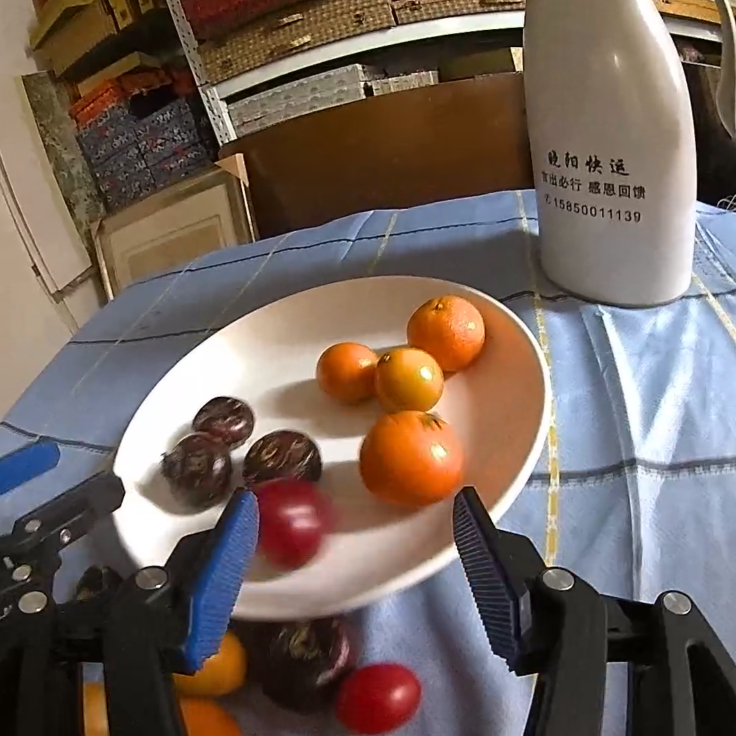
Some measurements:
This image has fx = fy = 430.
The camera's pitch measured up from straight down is 53 degrees.
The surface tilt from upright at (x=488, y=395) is 60 degrees.
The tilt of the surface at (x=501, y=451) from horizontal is 43 degrees.
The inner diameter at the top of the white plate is 24.6 cm.
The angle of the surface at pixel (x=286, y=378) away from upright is 88 degrees.
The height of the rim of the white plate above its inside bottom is 3.3 cm.
